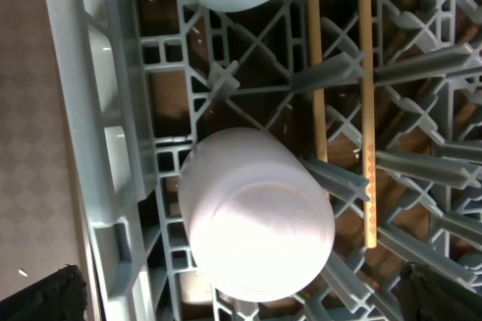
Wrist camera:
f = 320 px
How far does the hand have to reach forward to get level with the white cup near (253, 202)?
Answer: 0.030 m or so.
